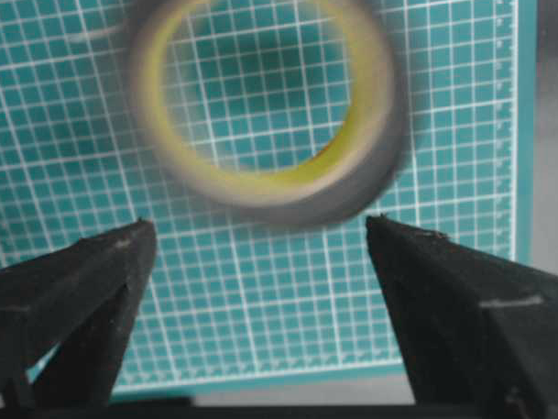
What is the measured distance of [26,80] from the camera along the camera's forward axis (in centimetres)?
28.2

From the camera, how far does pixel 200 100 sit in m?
0.284

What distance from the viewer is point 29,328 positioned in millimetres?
89

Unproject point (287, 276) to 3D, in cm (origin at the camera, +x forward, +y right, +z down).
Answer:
(32.4, 0.5, 3.7)

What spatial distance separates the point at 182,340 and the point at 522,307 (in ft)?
0.903

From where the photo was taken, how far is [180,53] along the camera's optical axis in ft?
0.902

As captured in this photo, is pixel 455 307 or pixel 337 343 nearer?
pixel 455 307

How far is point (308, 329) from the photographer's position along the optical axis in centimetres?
33.9

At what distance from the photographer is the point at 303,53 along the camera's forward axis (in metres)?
0.274

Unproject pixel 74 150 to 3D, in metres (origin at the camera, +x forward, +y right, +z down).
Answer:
(0.296, -0.104, -0.030)

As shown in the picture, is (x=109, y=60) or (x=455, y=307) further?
(x=109, y=60)

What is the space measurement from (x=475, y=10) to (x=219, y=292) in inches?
7.70

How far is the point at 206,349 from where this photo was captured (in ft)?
1.138

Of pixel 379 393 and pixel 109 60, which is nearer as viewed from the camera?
pixel 109 60

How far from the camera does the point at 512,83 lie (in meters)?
0.278

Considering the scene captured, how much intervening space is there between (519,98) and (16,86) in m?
0.245

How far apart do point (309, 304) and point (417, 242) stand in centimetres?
20.4
